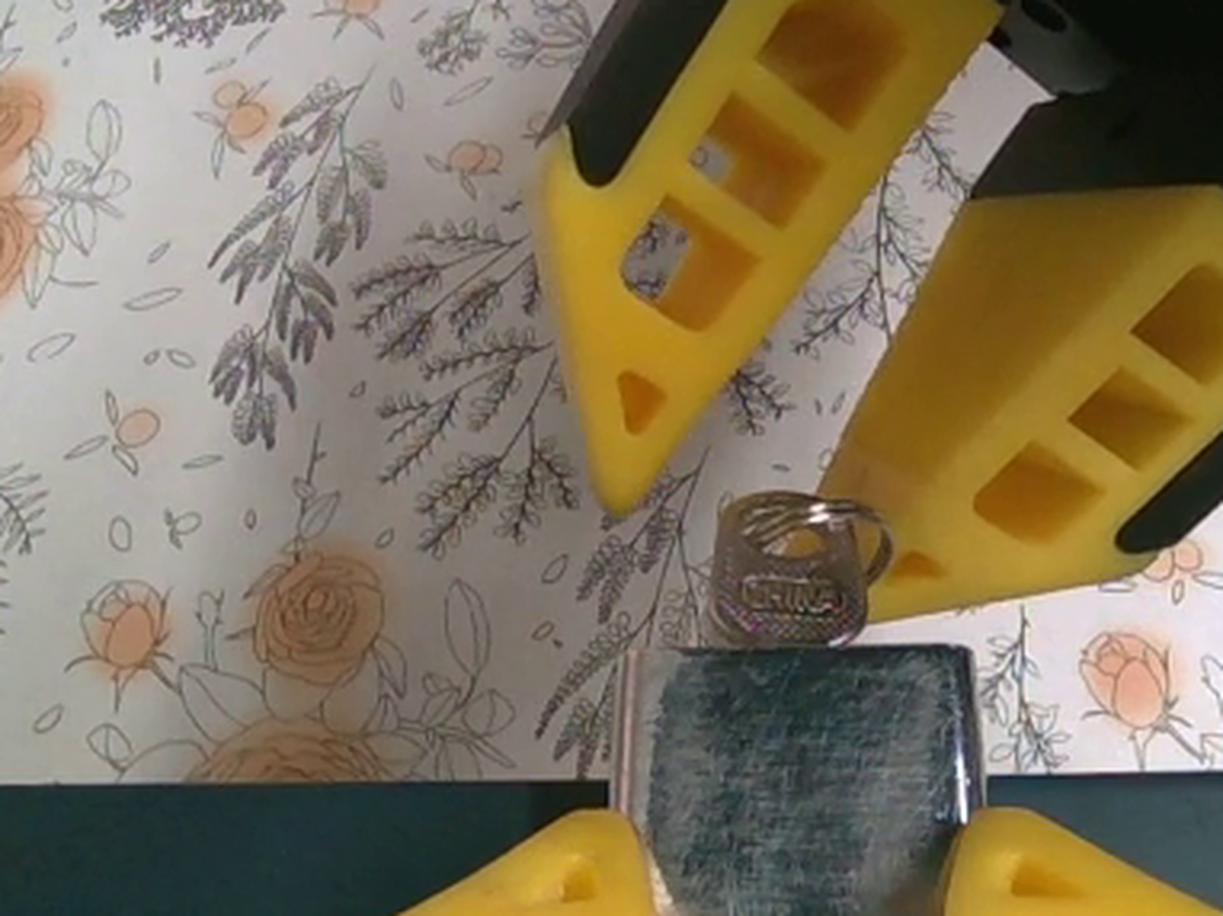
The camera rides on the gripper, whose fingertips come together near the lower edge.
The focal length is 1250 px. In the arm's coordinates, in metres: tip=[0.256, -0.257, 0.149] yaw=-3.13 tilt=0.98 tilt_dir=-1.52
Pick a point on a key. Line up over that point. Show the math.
Key: at (789, 574)
Going straight down, the gripper lands at: (800, 890)
Gap right in the picture ≈ -0.001 m
Gap up in the picture ≈ 0.027 m
Picture right, in the arm's axes = (cos(yaw), sin(yaw)) = (cos(-3.13), sin(-3.13)) = (-1.000, -0.012)
Picture up, in the arm's axes = (-sin(yaw), cos(yaw)) = (0.012, -1.000)
Move = gap right × picture right + gap up × picture up = -0.001 × (-1.000, -0.012) + 0.027 × (0.012, -1.000) = (0.001, -0.027) m
Goal = tip + move = (0.256, -0.257) + (0.001, -0.027) = (0.257, -0.284) m
Distance to move = √(0.001² + (-0.027)²) = 0.027 m
Lined up to begin with (within 0.02 m)? 0.027 ≥ 0.02, so no
